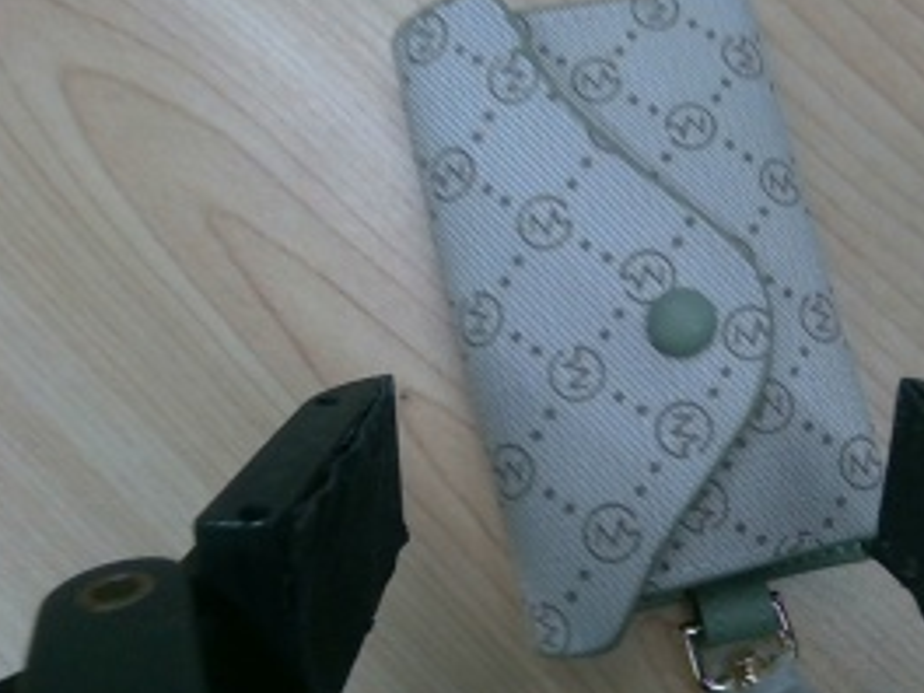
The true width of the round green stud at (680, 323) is 1.0 centimeters.
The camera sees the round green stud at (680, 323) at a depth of 11.4 centimeters.
